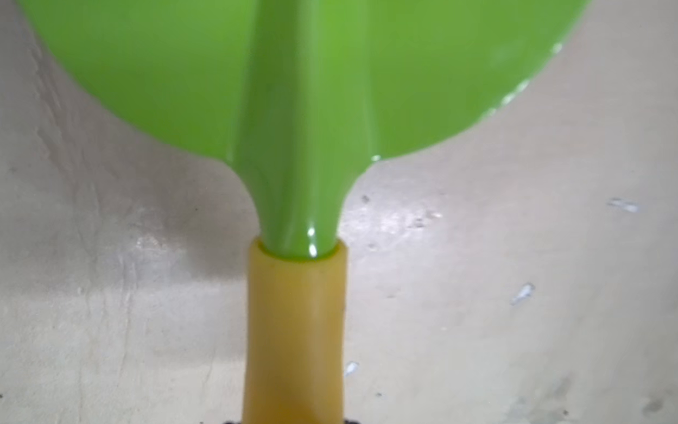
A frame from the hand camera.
- Could you estimate how far the surface at (607, 325) is from the camera? Answer in cm. A rough figure will do. Spell it out.
- nineteen centimetres
- Could you estimate how far the surface at (395, 366) is from the camera? Answer in cm. A rough figure will do. Spell it out.
- sixteen centimetres
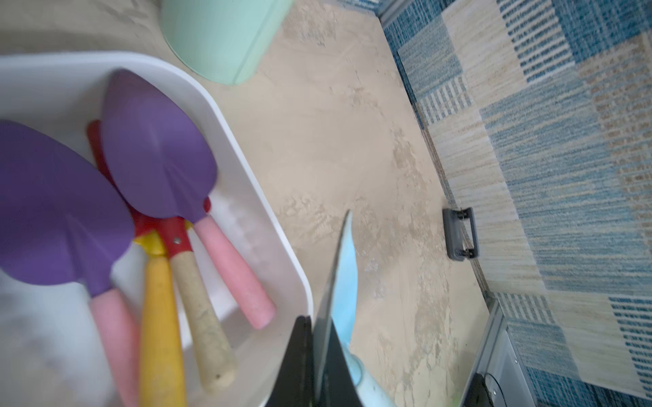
- Could you estimate how far the surface at (528, 267) is from the camera? Answer in cm. A rough figure will do. Spell it out.
- fifty-one centimetres
- Could you estimate how far the surface at (56, 382) is from the camera? Answer in cm. A rough figure will do. Spell it out.
- fourteen centimetres
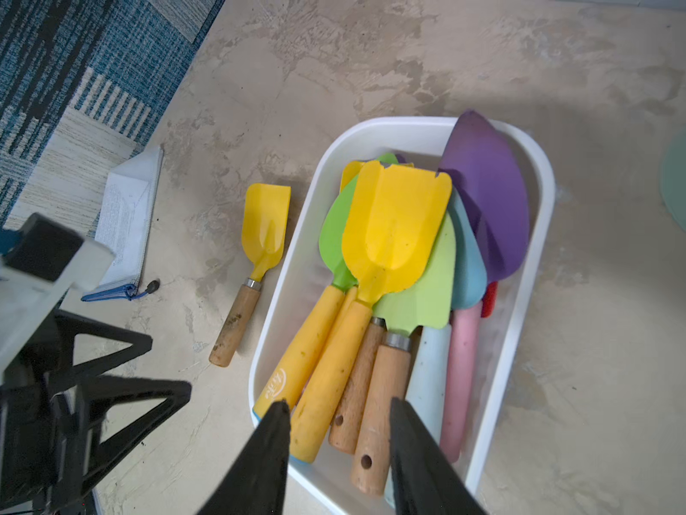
- Could you estimate how far the surface at (57, 359) is from the camera? Answer in cm. A rough figure will do. Spell it out.
- twenty centimetres
- Could you estimate how far the surface at (434, 474) is from the camera? Answer in cm. A rough figure will do. Spell it out.
- six centimetres
